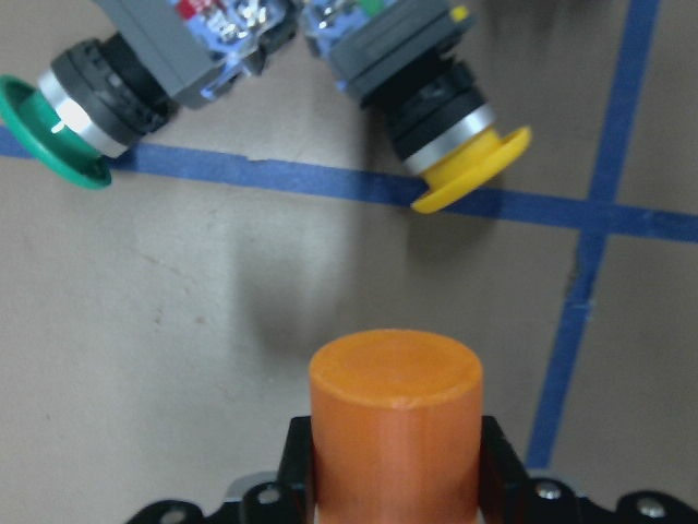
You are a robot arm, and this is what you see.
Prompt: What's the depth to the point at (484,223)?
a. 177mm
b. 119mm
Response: a. 177mm

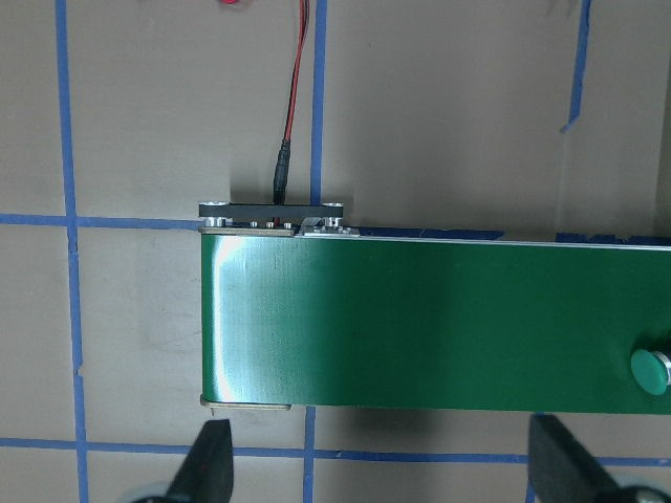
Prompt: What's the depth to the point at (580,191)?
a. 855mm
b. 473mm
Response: b. 473mm

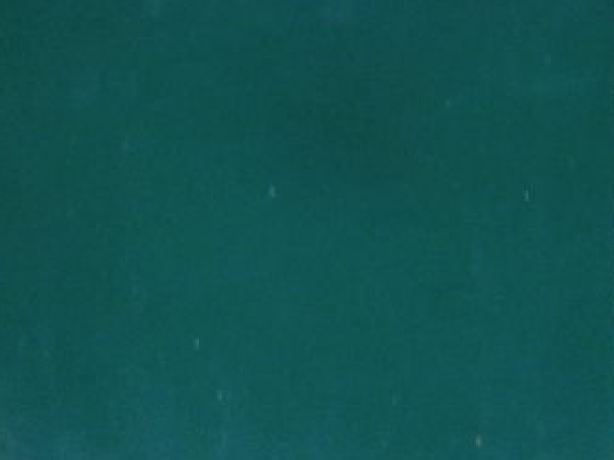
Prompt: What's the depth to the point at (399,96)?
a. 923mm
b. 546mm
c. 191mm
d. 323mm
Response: c. 191mm

